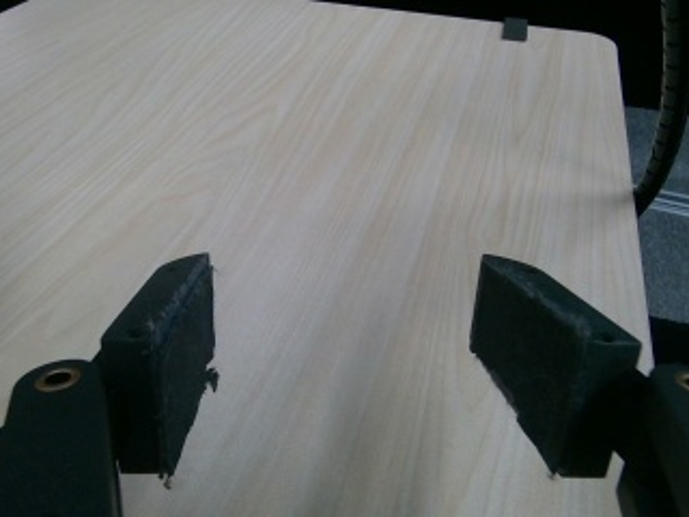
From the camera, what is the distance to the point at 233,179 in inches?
11.16

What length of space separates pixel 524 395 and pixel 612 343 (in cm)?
2.2

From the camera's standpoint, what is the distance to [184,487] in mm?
162

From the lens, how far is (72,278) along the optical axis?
22.5 cm

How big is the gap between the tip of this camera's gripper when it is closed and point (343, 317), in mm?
104

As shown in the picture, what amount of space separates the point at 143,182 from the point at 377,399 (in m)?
0.194

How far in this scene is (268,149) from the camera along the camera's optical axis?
306mm

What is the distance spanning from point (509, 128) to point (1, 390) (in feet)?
1.080

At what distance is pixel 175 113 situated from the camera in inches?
13.15

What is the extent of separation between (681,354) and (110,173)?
1.042ft

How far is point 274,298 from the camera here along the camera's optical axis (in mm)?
222

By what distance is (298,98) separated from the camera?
35.3 centimetres

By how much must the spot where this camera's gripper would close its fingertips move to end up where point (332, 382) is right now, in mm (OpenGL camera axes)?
(-5, -44, -79)

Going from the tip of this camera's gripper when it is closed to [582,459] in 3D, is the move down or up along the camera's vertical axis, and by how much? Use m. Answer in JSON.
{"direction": "down", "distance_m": 0.025}

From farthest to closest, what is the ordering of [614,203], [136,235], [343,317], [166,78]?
[166,78] > [614,203] > [136,235] > [343,317]

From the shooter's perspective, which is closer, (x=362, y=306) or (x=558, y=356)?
(x=558, y=356)

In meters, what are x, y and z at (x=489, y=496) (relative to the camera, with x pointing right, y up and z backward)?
(0.050, -0.082, -0.166)

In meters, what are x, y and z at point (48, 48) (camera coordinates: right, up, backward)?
(-0.272, 0.193, -0.404)

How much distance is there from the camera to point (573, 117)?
13.40 inches

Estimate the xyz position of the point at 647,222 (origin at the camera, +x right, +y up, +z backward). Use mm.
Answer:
(757, 89, -1240)

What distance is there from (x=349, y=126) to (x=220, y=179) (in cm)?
10.2

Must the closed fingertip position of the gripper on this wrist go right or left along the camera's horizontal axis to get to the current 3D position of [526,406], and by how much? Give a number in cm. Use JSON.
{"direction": "right", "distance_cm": 3.3}

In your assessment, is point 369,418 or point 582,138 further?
point 582,138

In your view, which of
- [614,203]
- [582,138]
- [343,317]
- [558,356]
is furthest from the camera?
[582,138]

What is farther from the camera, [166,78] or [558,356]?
[166,78]

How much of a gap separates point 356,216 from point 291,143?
8.3 cm

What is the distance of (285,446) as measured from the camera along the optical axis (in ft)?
0.570
